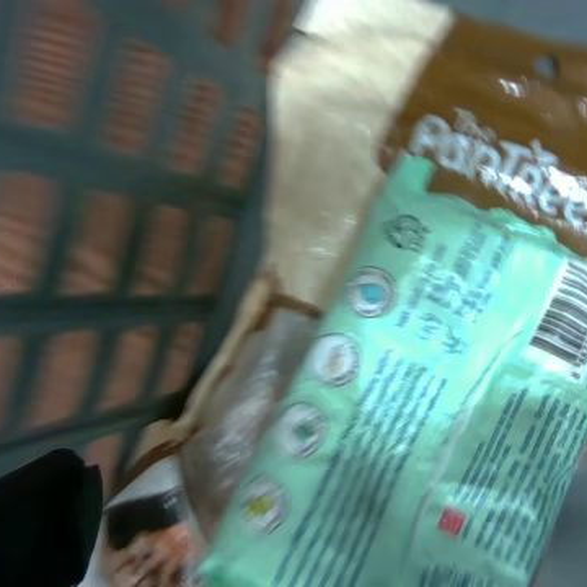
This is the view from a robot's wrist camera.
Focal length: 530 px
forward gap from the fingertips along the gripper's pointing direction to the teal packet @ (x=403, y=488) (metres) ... 0.024
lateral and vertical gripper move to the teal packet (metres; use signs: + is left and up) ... -0.015, -0.026
